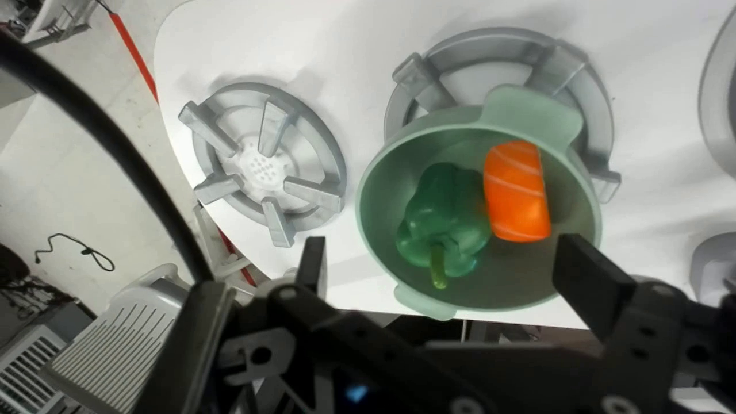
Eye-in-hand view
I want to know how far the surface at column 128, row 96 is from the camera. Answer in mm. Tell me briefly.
Roughly 1588 millimetres.

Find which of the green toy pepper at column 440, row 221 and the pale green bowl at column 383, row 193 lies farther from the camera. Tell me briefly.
That's the pale green bowl.

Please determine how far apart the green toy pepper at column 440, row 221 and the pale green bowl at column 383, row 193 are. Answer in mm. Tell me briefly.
About 47 millimetres.

